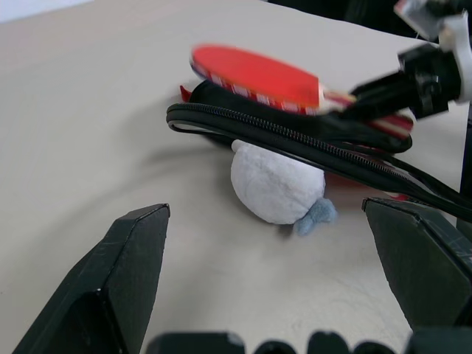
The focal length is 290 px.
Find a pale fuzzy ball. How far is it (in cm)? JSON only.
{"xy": [277, 187], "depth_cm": 19.1}
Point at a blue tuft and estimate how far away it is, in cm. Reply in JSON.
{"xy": [321, 212], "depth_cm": 18.9}
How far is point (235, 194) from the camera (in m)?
0.24
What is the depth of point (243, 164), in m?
0.20
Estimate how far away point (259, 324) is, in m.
0.17
